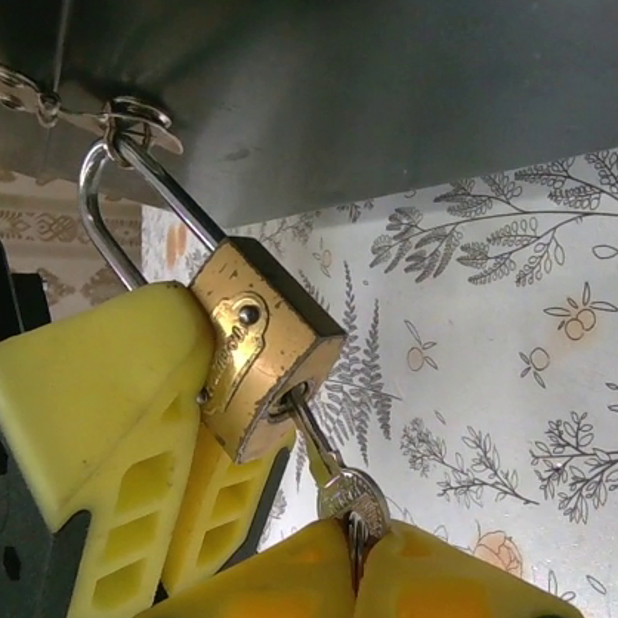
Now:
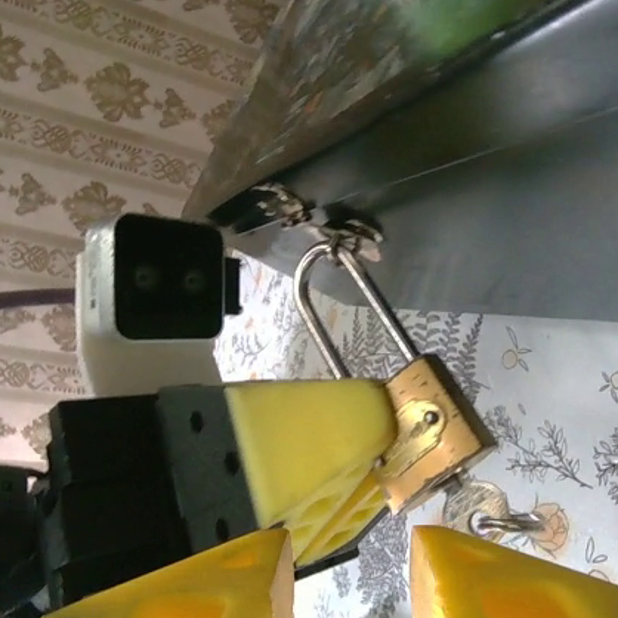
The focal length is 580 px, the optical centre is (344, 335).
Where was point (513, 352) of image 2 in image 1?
[418, 349]
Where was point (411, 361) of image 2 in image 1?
moved
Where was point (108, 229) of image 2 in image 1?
out of view
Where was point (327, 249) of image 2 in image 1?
moved
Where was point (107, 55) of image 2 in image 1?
out of view
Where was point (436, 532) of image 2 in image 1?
on the gripper
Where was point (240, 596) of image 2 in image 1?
on the gripper
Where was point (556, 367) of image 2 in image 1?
[467, 357]
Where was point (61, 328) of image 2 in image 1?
out of view
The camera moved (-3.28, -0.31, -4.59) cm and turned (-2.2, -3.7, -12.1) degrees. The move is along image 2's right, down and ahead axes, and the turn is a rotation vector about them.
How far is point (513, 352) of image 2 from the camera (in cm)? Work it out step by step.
In image 1: (418, 349)
Lens distortion: small
Without the rotation = (418, 349) rotated by (2.2, 3.7, 12.1) degrees = (454, 346)
Parallax in x = 454 - 513 = -59 px
Pixels from centre = 454 - 344 = 110 px
Depth = (focal length × move right - pixels from centre × move ahead) / parallax = (580 × (-3.28) - 110 × (-4.59)) / (-59) = (-1902.4 - (-504.9)) / (-59) = -1397.5 / (-59) = 23.7 cm
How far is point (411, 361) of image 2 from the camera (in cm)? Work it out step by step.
In image 1: it moved, so can't triangulate
Depth by eye ≈ 13.3 cm
